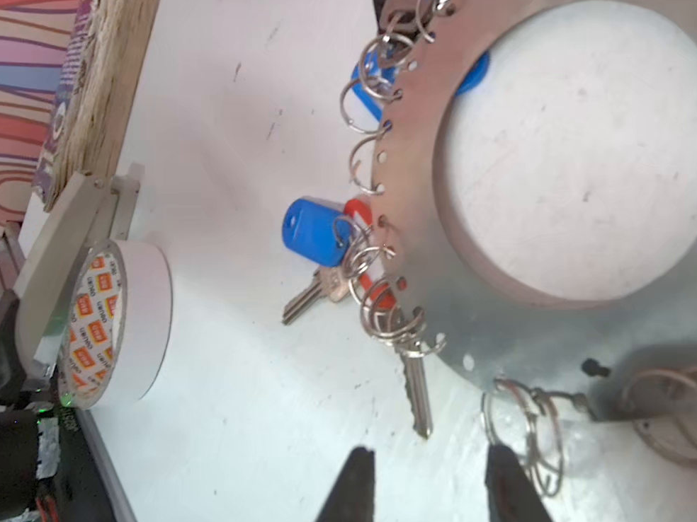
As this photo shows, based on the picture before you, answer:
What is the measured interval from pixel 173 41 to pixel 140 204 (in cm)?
11.1

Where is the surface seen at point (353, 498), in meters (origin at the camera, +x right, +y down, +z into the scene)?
(0.002, 0.035, 0.082)

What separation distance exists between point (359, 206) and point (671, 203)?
4.17 inches

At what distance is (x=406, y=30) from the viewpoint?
167 millimetres

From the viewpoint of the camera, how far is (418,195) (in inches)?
6.28

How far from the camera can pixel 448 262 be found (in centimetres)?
14.8

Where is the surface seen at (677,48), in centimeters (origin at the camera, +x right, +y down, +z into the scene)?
(8.9, -5.4, 11.1)

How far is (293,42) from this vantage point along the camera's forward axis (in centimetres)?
24.4

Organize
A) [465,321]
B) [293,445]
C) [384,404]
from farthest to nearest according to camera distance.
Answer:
1. [293,445]
2. [384,404]
3. [465,321]

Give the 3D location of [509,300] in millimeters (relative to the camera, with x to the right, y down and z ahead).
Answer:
(47, 11, 134)

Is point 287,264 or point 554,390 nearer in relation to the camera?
point 554,390

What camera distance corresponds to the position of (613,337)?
114 millimetres

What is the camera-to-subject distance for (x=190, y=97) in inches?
12.63

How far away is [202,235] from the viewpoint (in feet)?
0.939

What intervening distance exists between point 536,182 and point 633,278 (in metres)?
0.039

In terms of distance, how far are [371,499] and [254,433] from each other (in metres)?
0.156

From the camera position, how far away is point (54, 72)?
0.552 m

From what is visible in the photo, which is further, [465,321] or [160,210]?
[160,210]

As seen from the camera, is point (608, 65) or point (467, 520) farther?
point (467, 520)

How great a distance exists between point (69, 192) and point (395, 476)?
0.284 meters

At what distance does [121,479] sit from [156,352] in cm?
7.8

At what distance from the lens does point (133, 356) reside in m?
0.290

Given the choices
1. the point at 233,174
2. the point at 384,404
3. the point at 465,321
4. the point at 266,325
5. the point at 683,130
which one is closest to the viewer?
the point at 683,130
